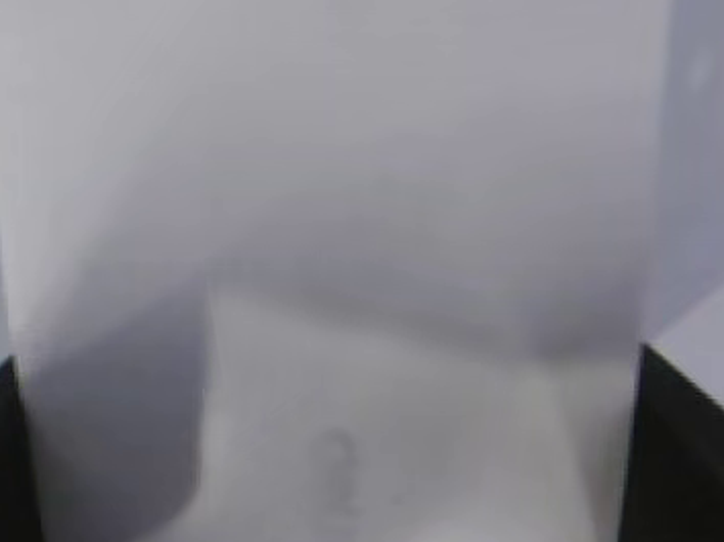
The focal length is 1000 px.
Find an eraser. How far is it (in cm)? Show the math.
Position in the image: (313, 187)
Edges: (3, 264), (647, 264)
Apparent span = 647 - 3 = 644 px
True span ≈ 6.1 cm
Depth = focal length * true span / apparent span = 1000 * 6.1 / 644 = 9.5 cm
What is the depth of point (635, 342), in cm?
9.9
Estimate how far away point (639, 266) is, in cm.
9.6
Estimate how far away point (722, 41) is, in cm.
12.6
